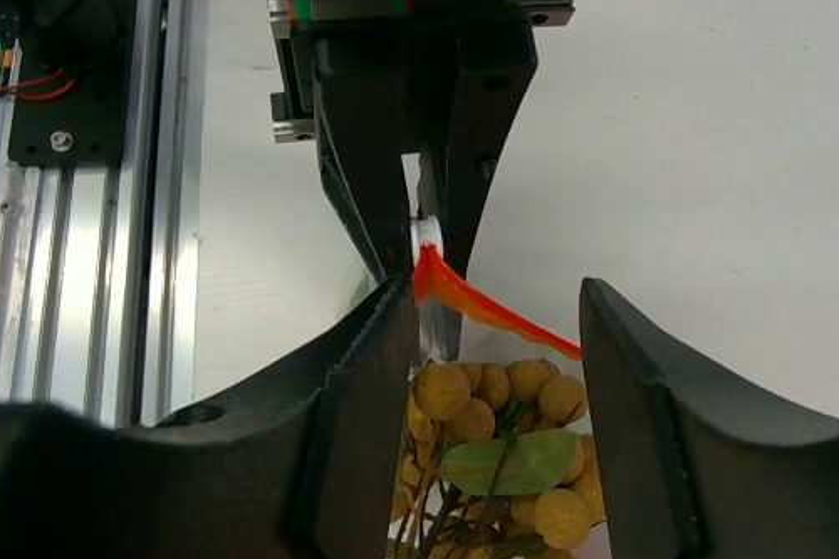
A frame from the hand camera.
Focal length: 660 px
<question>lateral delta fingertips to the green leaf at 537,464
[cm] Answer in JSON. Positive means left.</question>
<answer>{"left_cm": -1.6}</answer>
